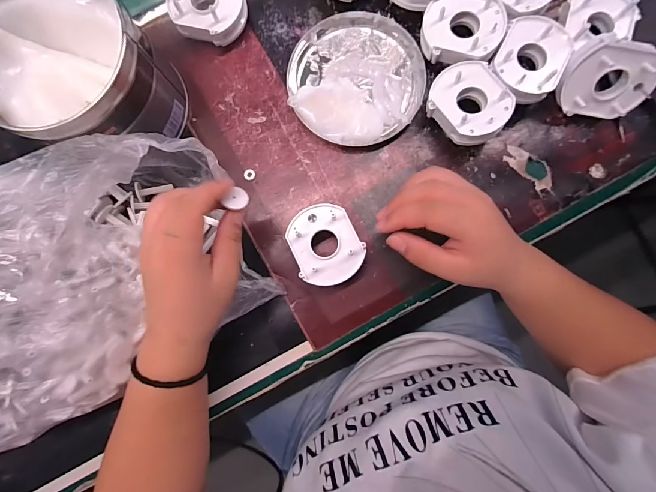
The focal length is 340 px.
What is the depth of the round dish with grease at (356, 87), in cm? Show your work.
Edge pixels: (286, 80), (426, 80)
True size ≈ 13.2 cm
Size in pixels = 426 - 286 = 140 px
Distance = focal length * true size / size in pixels = 340 * 13.2 / 140 = 32.1 cm
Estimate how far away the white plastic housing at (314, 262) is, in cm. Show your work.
Edge pixels: (325, 203), (325, 286)
True size ≈ 7.6 cm
Size in pixels = 286 - 203 = 83 px
Distance = focal length * true size / size in pixels = 340 * 7.6 / 83 = 31.1 cm
